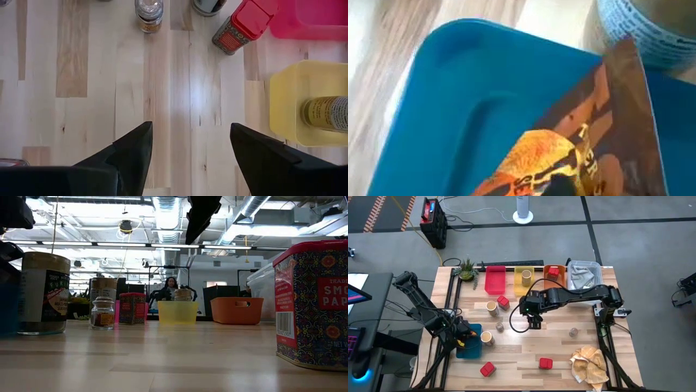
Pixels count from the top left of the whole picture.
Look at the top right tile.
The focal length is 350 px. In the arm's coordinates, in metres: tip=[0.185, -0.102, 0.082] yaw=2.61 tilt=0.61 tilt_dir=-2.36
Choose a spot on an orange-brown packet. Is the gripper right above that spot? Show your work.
Orange-brown packet: pixel (582, 194)
Going straight down, the gripper lands at: (594, 192)
Offset right in the image ≈ -0.007 m
Offset up in the image ≈ -0.002 m
Image right, in the arm's axes = (cos(yaw), sin(yaw)) = (cos(2.61), sin(2.61)) = (-0.862, 0.507)
Image up, in the arm's axes = (-sin(yaw), cos(yaw)) = (-0.507, -0.862)
Move = offset right · image right + offset up · image up = -0.007 · (-0.862, 0.507) + (-0.002) · (-0.507, -0.862) = (0.007, -0.002) m
Target = tip + move = (0.185, -0.102) + (0.007, -0.002) = (0.192, -0.104) m
Length of the move = √(0.007² + (-0.002)²) = 0.007 m
Lined up (within 0.02 m)? 0.007 < 0.02, so yes
